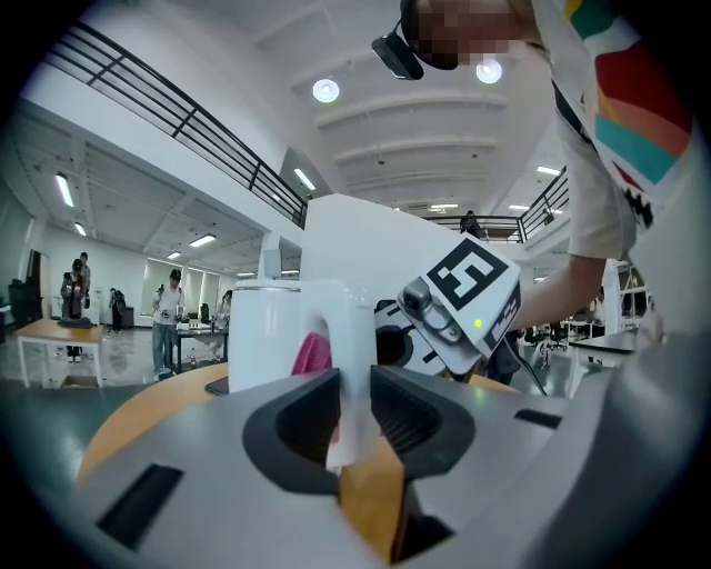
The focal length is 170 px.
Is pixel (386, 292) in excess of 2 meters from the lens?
Yes
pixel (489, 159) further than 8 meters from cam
No
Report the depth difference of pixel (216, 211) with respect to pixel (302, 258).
-1.35 meters
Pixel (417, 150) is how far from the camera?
4.64 meters
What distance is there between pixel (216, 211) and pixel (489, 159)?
8.20 meters
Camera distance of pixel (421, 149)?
4.57 meters
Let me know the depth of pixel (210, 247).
3.83 meters
